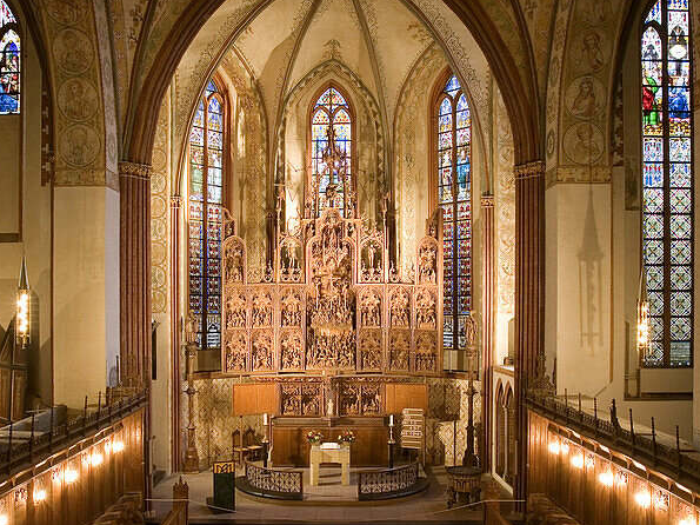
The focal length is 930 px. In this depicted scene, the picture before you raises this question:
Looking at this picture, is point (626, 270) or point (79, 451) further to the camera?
point (626, 270)

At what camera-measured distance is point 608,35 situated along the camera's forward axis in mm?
18731

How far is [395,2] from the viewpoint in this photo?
25940 millimetres

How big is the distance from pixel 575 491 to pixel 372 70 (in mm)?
15988

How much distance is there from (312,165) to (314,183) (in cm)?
68

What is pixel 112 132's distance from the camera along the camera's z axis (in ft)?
65.7

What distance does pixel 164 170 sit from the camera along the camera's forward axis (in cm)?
2481

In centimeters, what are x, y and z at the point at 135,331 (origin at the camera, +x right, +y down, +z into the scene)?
(-497, 160, 2157)

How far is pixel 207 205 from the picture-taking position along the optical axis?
27644 millimetres

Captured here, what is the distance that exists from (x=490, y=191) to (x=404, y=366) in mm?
5475

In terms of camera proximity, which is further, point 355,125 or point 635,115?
point 355,125

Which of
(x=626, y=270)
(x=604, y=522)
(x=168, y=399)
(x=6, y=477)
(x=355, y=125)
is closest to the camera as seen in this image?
(x=6, y=477)

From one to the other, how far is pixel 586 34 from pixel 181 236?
12.3m

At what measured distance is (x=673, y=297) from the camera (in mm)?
19918

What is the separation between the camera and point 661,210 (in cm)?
2005

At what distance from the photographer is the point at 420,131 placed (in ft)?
94.1

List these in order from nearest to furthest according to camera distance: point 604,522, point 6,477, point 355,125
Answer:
point 6,477, point 604,522, point 355,125

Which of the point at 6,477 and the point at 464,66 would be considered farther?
the point at 464,66

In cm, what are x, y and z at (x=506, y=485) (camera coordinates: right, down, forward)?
(384, 548, 2302)

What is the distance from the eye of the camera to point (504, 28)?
20.6 meters

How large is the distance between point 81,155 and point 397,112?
12014 millimetres

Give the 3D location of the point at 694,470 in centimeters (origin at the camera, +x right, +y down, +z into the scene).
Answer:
(420, 253, 1144)

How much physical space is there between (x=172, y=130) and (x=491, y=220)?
8881 millimetres
